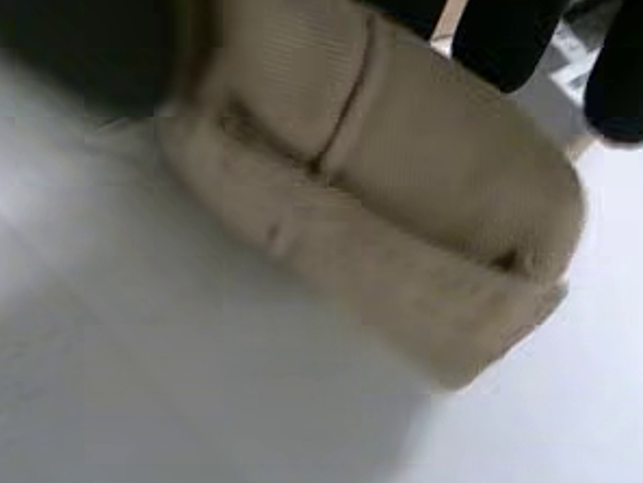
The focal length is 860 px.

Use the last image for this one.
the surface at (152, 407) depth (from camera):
0.159 m
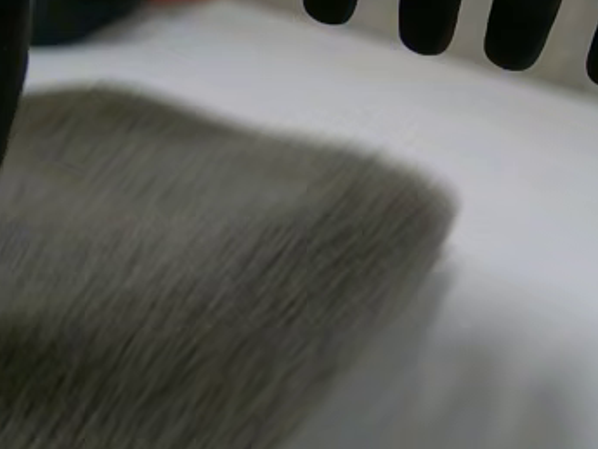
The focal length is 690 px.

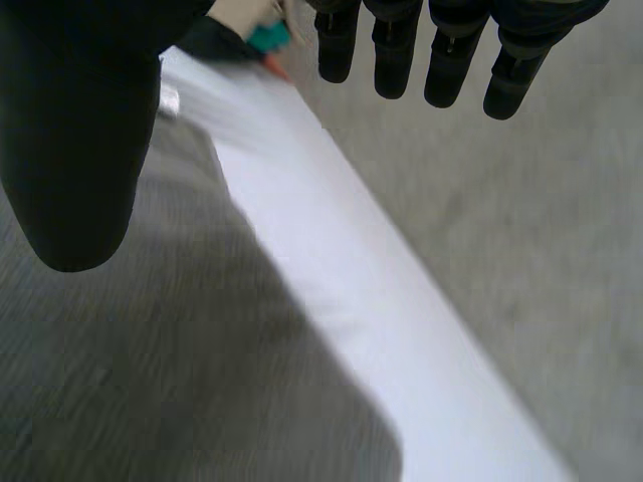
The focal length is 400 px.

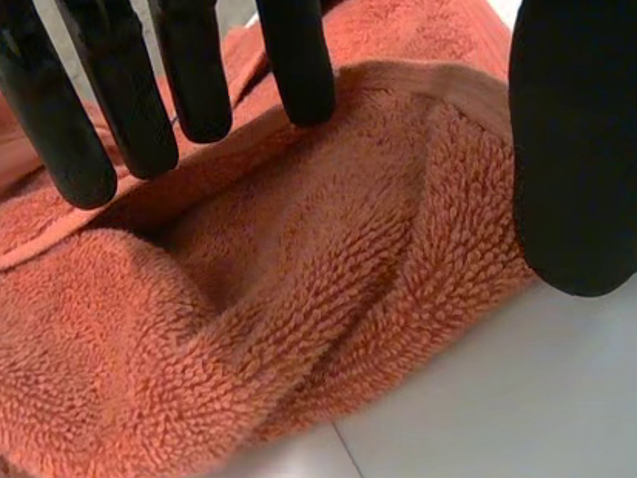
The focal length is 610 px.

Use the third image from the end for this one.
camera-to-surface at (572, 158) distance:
0.446 m
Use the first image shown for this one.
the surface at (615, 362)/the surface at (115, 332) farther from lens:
The surface at (615, 362)
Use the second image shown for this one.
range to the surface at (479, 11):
0.671 m
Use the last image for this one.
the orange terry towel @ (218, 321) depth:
0.134 m
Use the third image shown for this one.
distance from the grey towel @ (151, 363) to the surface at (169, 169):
0.168 m
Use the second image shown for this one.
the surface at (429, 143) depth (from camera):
0.433 m
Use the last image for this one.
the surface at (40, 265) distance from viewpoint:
0.169 m
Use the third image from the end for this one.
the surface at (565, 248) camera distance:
0.318 m
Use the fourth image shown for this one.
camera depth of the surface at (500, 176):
0.117 m
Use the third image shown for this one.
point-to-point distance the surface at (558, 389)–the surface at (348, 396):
0.412 m
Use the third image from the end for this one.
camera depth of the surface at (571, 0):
0.616 m
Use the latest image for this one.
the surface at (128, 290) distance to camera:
0.153 m
